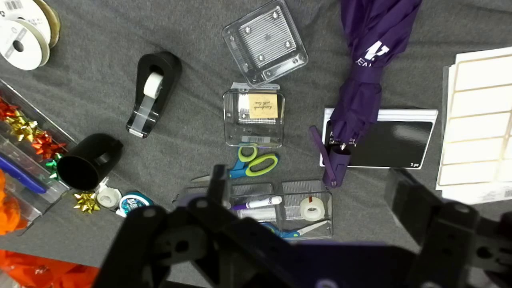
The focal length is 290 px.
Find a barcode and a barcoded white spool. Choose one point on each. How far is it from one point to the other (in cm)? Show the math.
Barcode: pixel (253, 139), depth ≈ 51.7 cm
Barcoded white spool: pixel (24, 51), depth ≈ 50.1 cm
Gap across the image ≈ 41.9 cm
Depth gap = 51.7 − 50.1 = 1.6 cm
Total distance = √(gap across the image² + depth gap²) = √(41.9² + 1.6²) = 41.9 cm
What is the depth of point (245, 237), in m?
0.089
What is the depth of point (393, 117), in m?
0.522
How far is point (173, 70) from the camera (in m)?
0.475
